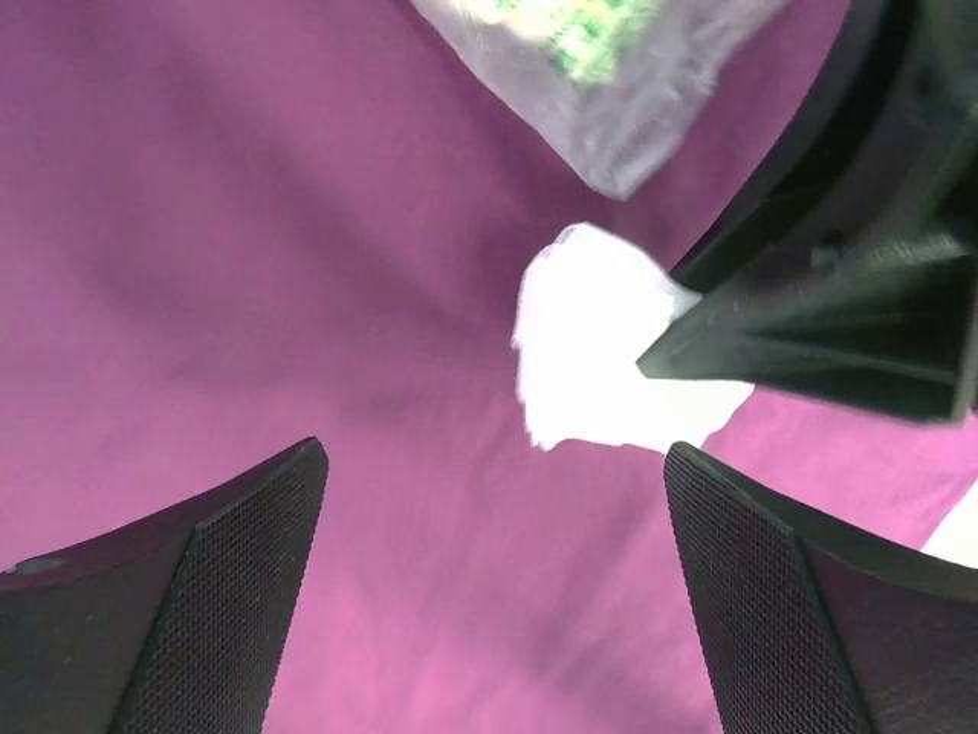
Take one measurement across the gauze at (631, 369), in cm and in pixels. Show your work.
Actual size ~ 6.2 cm
Edges: (629, 444), (635, 246)
Size in pixels = sqrt((635 - 629)**2 + (444 - 246)**2) = 198 px
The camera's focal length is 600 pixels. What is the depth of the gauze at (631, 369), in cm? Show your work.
Depth = focal length * actual size / size in pixels = 600 * 6.2 / 198 = 18.8 cm
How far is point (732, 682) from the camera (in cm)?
10.7
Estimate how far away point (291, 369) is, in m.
0.192
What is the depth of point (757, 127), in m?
0.190
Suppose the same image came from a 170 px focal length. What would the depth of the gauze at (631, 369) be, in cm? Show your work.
Depth = focal length * actual size / size in pixels = 170 * 6.2 / 198 = 5.3 cm
